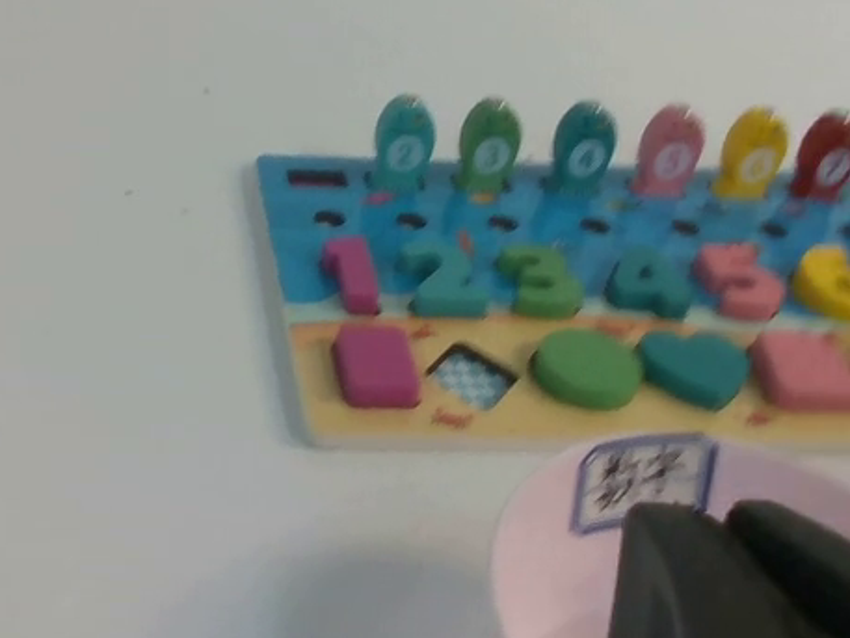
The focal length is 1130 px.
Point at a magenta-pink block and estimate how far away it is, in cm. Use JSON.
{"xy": [372, 354], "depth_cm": 37.2}
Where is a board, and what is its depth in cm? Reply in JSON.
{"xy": [579, 296], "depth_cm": 40.9}
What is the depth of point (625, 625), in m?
0.11
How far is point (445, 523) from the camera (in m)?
0.33
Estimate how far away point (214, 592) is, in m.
0.30
